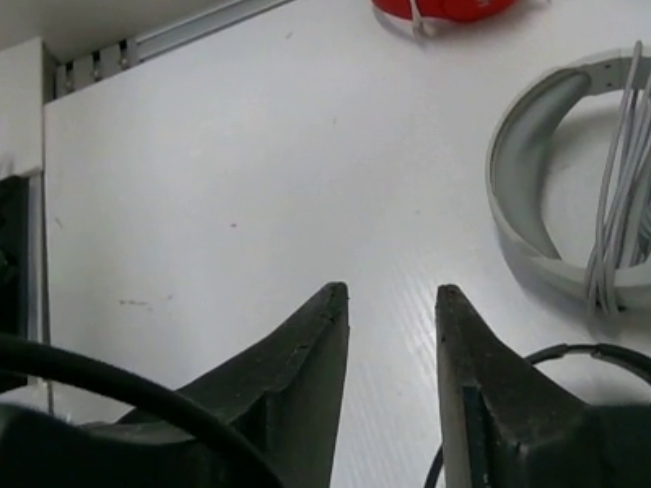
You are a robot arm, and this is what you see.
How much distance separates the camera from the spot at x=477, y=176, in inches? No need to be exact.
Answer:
Roughly 17 inches.
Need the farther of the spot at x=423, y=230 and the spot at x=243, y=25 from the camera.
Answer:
The spot at x=243, y=25.
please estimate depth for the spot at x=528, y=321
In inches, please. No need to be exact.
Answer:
Roughly 15 inches.
